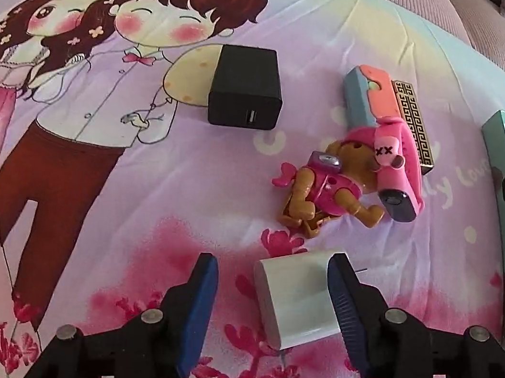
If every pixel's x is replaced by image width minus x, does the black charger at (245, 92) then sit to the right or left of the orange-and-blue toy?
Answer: right
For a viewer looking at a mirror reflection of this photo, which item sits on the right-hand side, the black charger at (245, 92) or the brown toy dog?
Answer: the black charger
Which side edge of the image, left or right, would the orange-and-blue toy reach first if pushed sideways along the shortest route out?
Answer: right
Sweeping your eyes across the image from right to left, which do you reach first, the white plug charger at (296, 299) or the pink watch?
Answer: the pink watch
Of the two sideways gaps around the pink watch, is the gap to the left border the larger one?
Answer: yes
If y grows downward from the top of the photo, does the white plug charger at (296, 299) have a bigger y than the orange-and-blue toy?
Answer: yes
